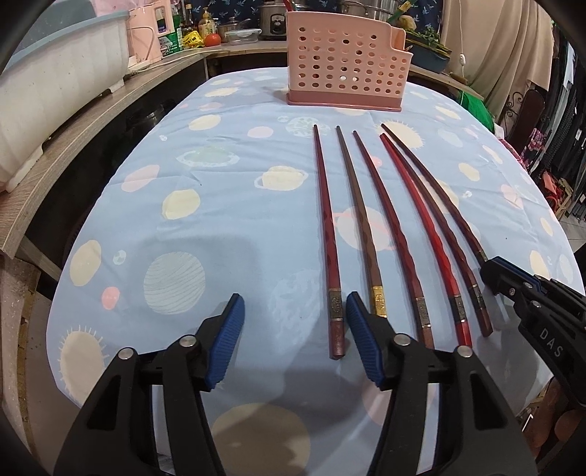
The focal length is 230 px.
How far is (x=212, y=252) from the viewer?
14.3cm

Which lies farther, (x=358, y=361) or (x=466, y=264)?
(x=466, y=264)

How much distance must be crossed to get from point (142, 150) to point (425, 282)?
0.331 m

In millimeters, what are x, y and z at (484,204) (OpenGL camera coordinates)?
(206, 35, -177)

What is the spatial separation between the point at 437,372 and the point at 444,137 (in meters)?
0.321

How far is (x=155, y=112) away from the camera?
45.6cm

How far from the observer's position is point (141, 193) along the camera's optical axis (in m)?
0.179

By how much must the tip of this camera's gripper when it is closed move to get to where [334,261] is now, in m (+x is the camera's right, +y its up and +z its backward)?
(0.026, 0.020, -0.009)

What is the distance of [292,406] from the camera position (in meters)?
0.091

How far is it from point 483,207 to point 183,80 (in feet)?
2.559

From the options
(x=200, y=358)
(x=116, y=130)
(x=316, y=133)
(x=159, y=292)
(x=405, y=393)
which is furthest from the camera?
(x=116, y=130)

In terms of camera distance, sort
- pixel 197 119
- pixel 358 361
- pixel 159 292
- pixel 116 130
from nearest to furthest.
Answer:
pixel 358 361
pixel 159 292
pixel 197 119
pixel 116 130

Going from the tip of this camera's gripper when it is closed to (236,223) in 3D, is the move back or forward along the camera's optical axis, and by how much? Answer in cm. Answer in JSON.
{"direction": "forward", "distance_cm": 2.7}

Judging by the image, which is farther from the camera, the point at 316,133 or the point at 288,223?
the point at 316,133

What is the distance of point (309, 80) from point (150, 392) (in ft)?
1.135

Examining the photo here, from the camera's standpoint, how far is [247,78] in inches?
15.25

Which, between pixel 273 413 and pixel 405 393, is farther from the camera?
pixel 273 413

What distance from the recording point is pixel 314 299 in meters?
0.126

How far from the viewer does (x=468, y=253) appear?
14.3cm

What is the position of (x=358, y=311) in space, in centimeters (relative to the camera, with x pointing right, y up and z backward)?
(3.1, -3.5, -10.0)

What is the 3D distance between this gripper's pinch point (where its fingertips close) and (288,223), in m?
0.053

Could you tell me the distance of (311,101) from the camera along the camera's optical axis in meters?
0.281

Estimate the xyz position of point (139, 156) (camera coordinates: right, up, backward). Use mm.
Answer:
(-190, 100, -218)

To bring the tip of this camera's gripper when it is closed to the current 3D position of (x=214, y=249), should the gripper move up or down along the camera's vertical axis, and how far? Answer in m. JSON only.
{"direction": "up", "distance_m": 0.027}

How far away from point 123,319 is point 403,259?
19.4 centimetres

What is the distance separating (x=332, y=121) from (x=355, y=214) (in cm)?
15.5

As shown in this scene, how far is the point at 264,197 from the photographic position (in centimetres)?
17.3
